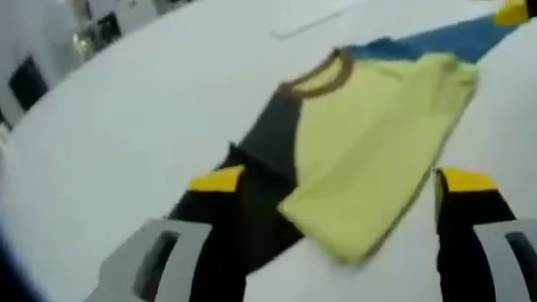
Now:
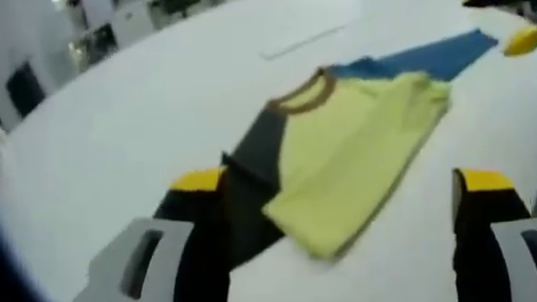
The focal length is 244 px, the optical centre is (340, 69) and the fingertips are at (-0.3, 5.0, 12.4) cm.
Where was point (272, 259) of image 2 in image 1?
[291, 262]
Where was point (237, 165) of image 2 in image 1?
[247, 156]
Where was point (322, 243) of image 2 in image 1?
[347, 245]
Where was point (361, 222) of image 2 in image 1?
[391, 220]
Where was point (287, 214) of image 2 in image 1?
[305, 212]
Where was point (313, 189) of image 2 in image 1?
[334, 183]
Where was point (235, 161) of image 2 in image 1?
[245, 152]
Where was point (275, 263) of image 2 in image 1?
[295, 267]
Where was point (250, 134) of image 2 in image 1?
[262, 121]
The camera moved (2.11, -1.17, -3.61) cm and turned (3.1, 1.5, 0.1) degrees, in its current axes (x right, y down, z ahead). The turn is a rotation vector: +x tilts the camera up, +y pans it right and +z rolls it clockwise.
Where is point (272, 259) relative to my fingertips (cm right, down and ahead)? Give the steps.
In image 1: (291, 262)
Lens distortion: too large to triangulate
Estimated depth: about 19.4 cm
Right of the camera: about -7.2 cm
Down from the camera: about 20.2 cm
From the fingertips = (right, down, depth) - fingertips = (-7.2, 20.2, 19.4) - (-0.3, 5.0, 12.4) = (-6.9, 15.2, 7.0) cm
Between the fingers? no
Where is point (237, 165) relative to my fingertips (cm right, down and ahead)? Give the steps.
In image 1: (247, 156)
Lens distortion: too large to triangulate
Estimated depth: about 29.4 cm
Right of the camera: about -14.1 cm
Down from the camera: about 13.1 cm
From the fingertips = (right, down, depth) - fingertips = (-14.1, 13.1, 29.4) - (-0.3, 5.0, 12.4) = (-13.8, 8.1, 17.0) cm
Between the fingers? no
